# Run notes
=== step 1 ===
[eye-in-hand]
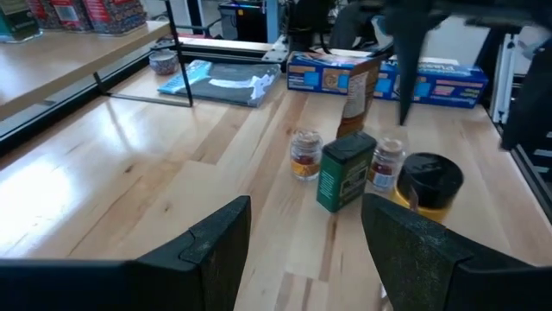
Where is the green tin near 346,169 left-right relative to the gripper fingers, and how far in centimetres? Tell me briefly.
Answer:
5.9 centimeters right or so.
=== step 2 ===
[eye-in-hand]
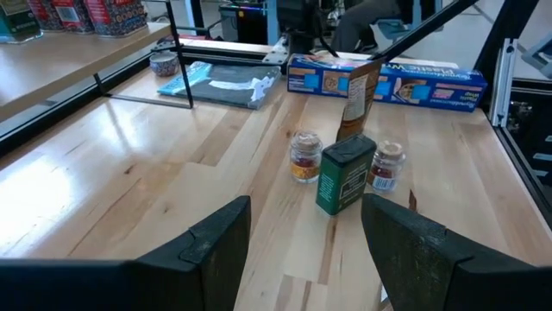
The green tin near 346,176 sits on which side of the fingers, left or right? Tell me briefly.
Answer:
From what I can see, right.
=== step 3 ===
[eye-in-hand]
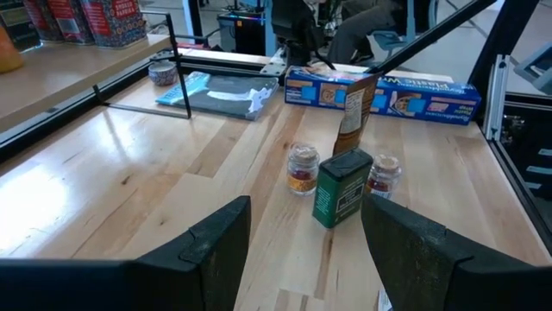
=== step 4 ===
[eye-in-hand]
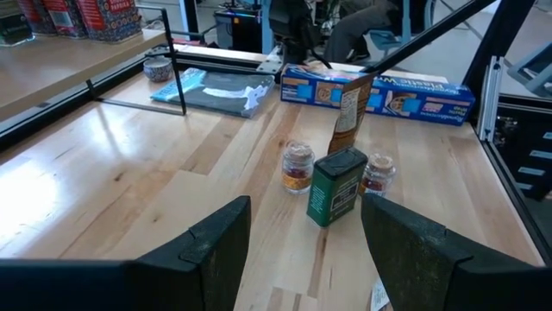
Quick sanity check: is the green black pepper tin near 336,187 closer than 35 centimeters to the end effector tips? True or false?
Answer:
true
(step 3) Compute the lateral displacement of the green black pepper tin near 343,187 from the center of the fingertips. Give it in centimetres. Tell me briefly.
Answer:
Best guess: 5.8 centimeters right.
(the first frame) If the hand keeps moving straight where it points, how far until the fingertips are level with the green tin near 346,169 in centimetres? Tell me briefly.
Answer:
16.8 centimeters ahead.
